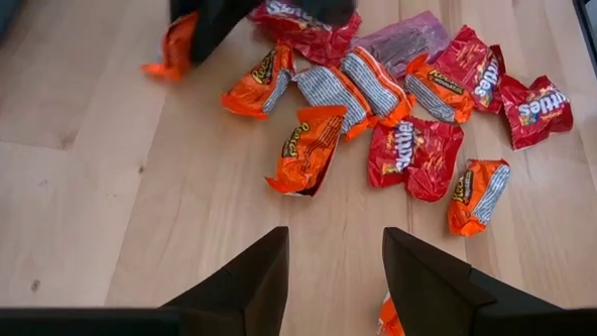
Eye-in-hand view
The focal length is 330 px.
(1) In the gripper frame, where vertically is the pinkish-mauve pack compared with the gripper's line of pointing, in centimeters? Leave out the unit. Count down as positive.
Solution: -8.3
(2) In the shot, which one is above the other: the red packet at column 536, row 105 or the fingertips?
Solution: the red packet at column 536, row 105
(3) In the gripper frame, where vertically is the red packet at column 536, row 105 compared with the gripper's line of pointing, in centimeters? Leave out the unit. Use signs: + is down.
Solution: -2.4
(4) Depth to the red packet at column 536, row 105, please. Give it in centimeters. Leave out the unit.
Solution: 28.9
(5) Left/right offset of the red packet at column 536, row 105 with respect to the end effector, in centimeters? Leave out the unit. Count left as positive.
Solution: -18.9
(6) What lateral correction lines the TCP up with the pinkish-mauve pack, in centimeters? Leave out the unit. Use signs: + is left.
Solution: -8.8
